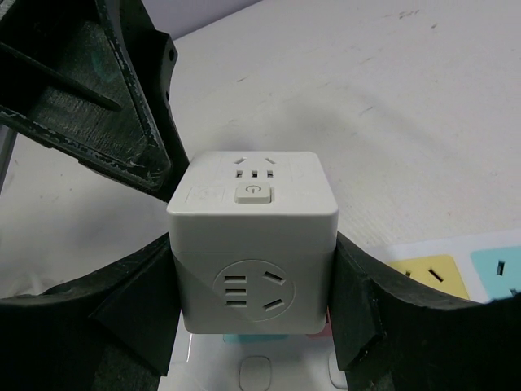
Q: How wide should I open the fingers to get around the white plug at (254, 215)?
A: About 5.5 cm.
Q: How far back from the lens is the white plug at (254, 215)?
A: 10.1 cm from the camera.
